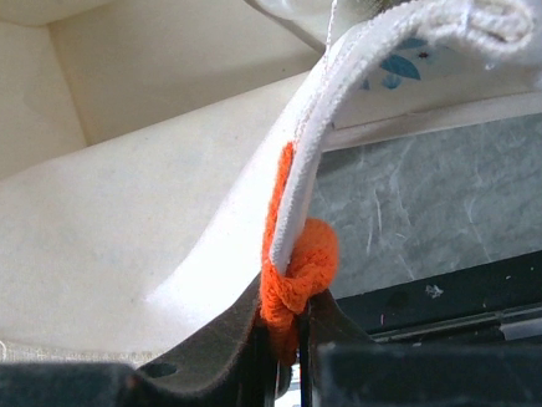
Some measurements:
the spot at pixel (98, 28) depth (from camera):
341 millimetres
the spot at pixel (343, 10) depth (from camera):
195 millimetres
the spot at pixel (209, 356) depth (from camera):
78 millimetres
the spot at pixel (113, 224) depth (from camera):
240 millimetres
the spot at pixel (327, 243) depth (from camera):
116 millimetres
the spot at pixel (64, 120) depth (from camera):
352 millimetres
